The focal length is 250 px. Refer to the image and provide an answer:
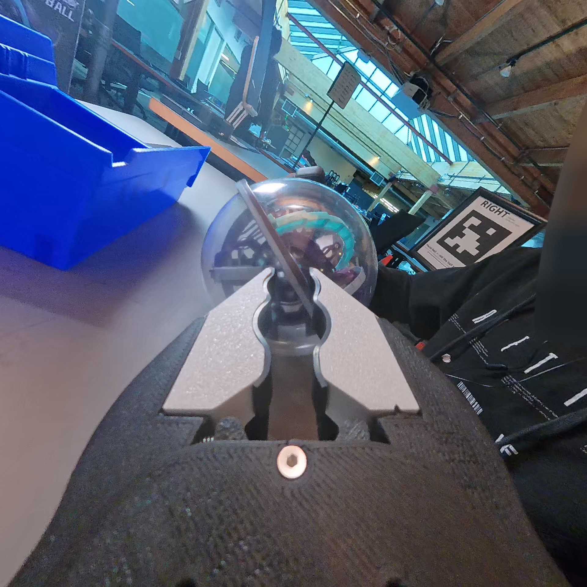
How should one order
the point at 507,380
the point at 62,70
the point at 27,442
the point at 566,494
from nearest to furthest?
the point at 27,442 < the point at 566,494 < the point at 507,380 < the point at 62,70

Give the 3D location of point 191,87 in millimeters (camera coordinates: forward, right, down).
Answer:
(4562, -1883, -3809)

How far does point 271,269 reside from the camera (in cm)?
12.9

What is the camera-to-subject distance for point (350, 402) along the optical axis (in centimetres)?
6.6

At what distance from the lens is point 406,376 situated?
0.239ft

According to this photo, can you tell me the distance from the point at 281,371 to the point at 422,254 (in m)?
0.885

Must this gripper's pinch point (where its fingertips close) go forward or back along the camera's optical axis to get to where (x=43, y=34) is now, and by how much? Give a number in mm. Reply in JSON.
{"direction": "forward", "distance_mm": 150}

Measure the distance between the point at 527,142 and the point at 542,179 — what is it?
2.766 ft

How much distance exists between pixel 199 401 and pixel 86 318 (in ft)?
0.514

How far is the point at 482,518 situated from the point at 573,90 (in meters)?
4.941

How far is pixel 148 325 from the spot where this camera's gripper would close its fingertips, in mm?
127

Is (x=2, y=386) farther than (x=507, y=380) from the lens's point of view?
No

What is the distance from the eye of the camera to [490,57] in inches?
136.49

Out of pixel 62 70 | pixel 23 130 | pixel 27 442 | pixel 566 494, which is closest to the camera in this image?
pixel 27 442

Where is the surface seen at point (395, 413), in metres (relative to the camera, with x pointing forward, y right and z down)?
(0.063, 0.026, 0.031)

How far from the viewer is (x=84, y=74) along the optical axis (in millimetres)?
3214

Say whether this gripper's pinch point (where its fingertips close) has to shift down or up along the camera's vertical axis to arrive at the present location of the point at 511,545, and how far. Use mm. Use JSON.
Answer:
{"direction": "down", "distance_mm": 58}

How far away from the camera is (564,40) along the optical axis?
2684 mm

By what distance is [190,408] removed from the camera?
64mm

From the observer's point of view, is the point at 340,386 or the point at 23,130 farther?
the point at 23,130

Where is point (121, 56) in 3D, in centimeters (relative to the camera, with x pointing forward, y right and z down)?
(287.9, -201.0, -277.5)

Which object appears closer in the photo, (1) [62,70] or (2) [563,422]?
(2) [563,422]

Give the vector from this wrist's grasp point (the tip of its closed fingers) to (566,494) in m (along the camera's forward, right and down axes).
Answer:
(0.052, 0.226, 0.181)

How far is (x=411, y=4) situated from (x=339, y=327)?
565.6 centimetres

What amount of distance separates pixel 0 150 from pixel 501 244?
103.4 cm

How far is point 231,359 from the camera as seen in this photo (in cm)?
7.8

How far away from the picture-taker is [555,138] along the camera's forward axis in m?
3.939
